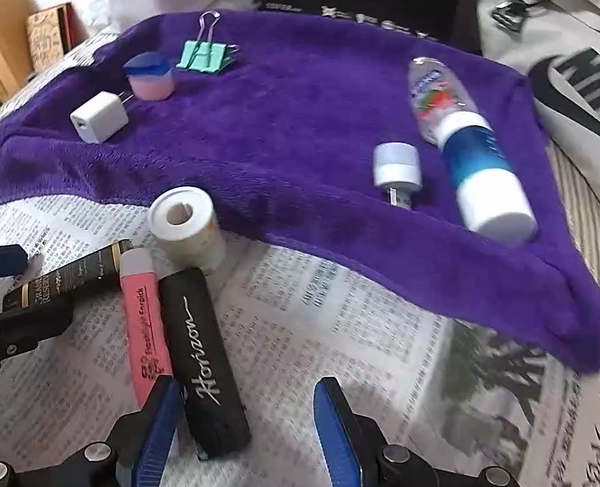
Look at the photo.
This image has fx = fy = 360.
| distance the spot at pixel (123, 272) to the spot at pixel (443, 225) (mm) | 131 |
| distance the spot at pixel (82, 259) to the spot at pixel (447, 313) (mm) | 173 |
| distance the spot at pixel (97, 409) to the spot at pixel (216, 474) (mm) | 57 |
| the spot at pixel (447, 313) range from camera (mm) | 147 |
| the spot at pixel (123, 272) depth from viewpoint (mm) | 134 |
| proximity winner the spot at pixel (216, 474) vs the spot at pixel (82, 259) | spot at pixel (216, 474) |
| the spot at pixel (97, 409) z-depth (mm) | 117 |
| more distant: the spot at pixel (443, 225) or the spot at pixel (20, 224) | spot at pixel (20, 224) |
